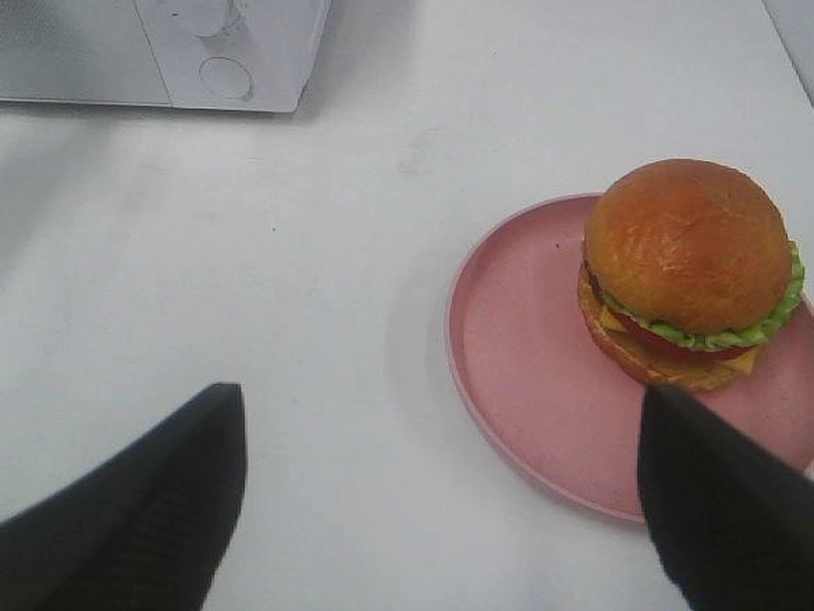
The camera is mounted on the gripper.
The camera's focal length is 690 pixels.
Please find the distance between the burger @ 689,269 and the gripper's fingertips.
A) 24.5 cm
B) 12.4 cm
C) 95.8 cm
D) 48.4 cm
A
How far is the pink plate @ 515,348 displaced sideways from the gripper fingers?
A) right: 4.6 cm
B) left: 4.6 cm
A
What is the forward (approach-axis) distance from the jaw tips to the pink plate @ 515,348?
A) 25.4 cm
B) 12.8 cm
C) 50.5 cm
A
